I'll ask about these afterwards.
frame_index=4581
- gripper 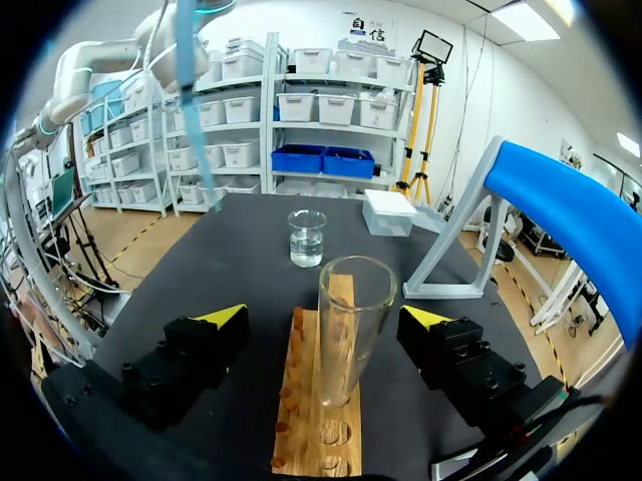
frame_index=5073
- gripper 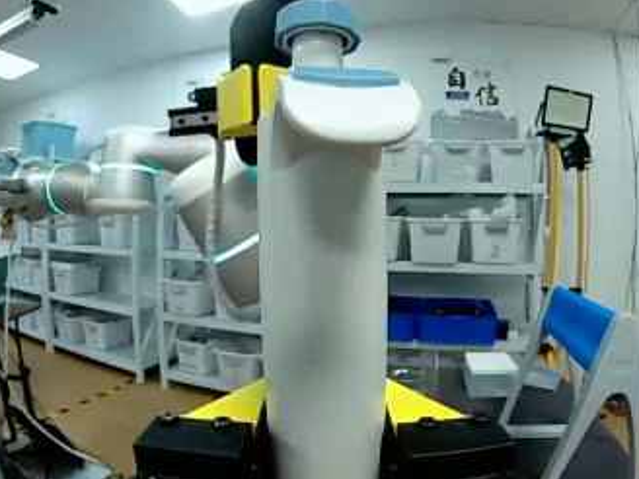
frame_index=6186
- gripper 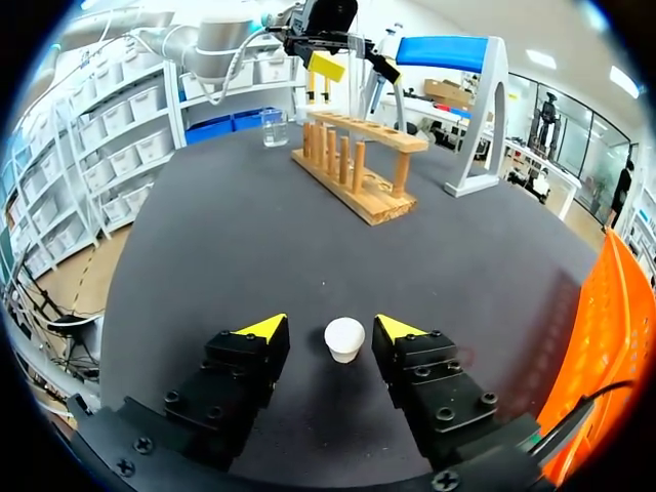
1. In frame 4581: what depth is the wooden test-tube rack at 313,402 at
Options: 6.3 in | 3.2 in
6.3 in
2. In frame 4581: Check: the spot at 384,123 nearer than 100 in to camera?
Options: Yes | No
Yes
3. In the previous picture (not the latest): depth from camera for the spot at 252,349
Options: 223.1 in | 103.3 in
103.3 in
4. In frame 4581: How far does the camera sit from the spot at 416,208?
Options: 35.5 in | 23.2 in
23.2 in
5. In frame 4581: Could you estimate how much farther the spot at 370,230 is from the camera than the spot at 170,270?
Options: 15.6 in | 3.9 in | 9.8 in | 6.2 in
6.2 in
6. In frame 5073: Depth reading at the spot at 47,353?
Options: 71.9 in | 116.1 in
116.1 in
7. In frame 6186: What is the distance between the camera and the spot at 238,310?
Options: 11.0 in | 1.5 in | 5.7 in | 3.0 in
5.7 in
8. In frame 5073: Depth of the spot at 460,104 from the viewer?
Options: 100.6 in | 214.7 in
100.6 in
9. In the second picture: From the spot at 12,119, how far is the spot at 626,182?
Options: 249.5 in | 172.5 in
249.5 in
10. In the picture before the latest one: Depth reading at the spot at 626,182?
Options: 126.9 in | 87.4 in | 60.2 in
87.4 in
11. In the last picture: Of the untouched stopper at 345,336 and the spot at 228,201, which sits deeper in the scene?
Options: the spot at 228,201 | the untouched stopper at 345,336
the spot at 228,201
